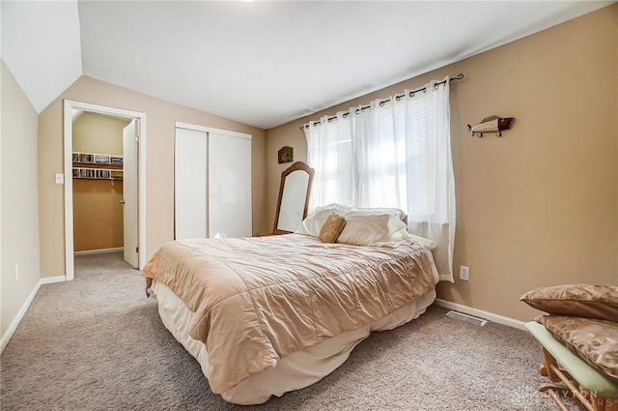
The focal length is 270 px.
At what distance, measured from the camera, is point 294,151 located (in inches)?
174

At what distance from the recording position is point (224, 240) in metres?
2.59

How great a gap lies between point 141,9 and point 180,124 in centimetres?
202

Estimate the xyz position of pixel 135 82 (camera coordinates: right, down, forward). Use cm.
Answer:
(-220, -156, 346)

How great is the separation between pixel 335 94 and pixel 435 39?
4.41 feet

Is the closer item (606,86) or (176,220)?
(606,86)

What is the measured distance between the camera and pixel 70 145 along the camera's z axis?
10.8ft

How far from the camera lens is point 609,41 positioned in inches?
70.7

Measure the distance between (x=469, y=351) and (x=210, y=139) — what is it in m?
4.19

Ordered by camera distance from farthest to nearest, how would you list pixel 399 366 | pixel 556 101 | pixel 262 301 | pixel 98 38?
pixel 98 38 → pixel 556 101 → pixel 399 366 → pixel 262 301

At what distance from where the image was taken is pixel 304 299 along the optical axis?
1461 mm

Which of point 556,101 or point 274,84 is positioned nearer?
point 556,101

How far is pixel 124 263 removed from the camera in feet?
14.0

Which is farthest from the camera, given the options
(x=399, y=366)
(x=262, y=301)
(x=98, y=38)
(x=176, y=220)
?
(x=176, y=220)

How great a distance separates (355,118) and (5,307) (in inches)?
138

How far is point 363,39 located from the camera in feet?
7.50

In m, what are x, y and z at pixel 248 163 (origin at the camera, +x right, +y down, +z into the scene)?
(-1.07, -0.73, 4.80)

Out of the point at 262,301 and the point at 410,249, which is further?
the point at 410,249

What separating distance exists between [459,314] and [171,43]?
3624mm

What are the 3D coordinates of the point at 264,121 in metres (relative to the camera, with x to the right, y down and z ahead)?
(-0.76, -1.41, 4.57)

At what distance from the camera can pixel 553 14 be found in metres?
1.91

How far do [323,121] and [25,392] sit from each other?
11.6 feet

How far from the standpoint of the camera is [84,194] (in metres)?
4.96
